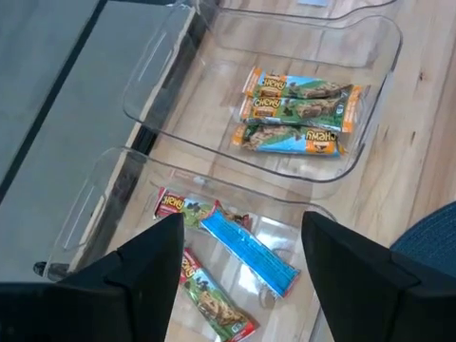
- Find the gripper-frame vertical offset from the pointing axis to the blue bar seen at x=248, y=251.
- Go 129 millimetres down.
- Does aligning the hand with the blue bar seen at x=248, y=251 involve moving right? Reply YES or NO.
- YES.
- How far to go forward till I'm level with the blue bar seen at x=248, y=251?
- Roughly 177 millimetres ahead of the tips.
